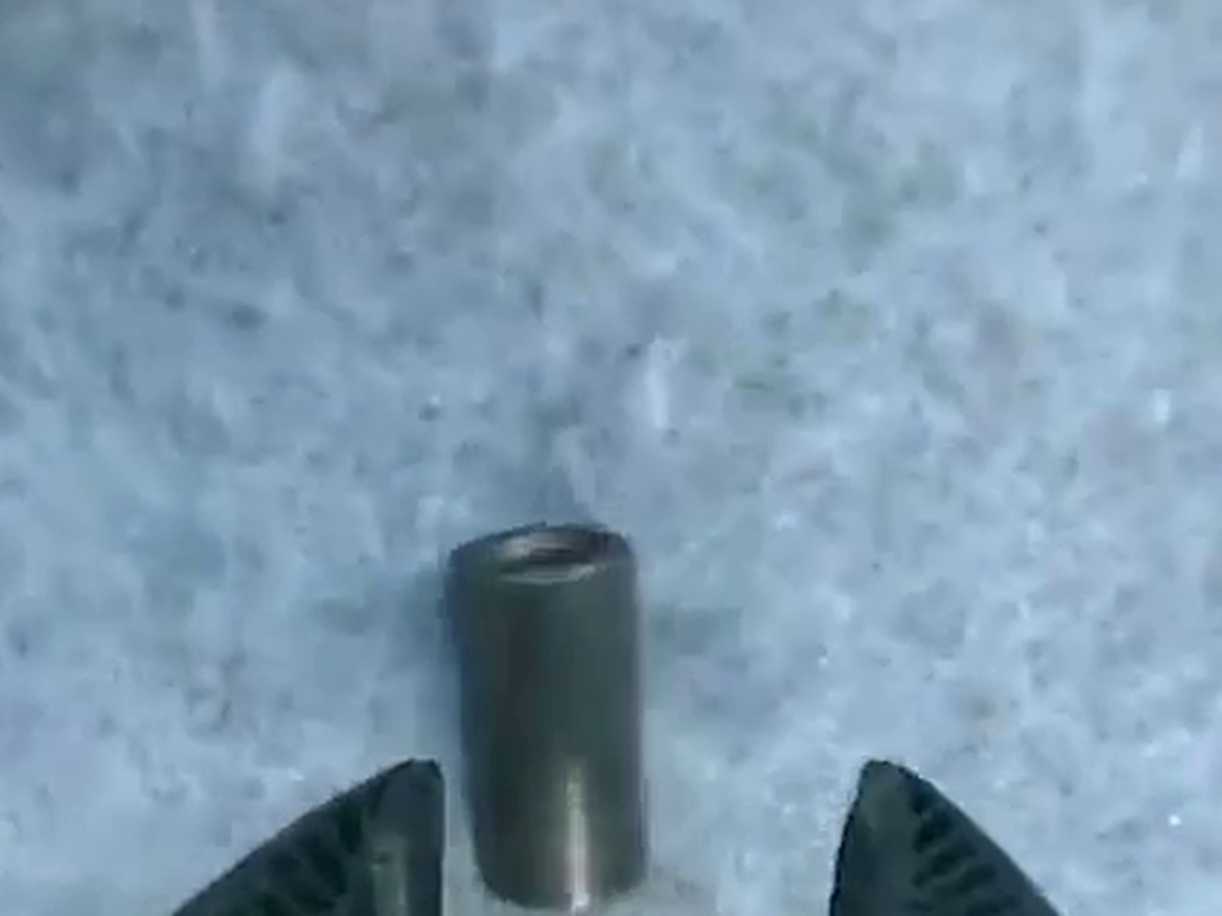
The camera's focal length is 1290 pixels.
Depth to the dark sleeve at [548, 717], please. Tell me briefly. The depth of the dark sleeve at [548, 717] is 4.9 inches.
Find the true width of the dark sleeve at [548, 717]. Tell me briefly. In reality, the dark sleeve at [548, 717] is 0.7 inches wide.
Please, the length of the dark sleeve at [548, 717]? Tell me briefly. The object referred to as the dark sleeve at [548, 717] is roughly 1.5 inches long.
